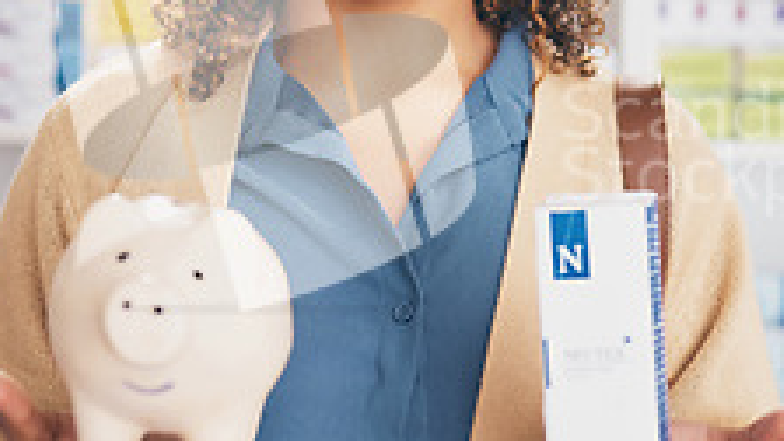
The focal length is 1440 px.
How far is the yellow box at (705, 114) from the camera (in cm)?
256.4
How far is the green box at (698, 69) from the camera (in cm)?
256.8
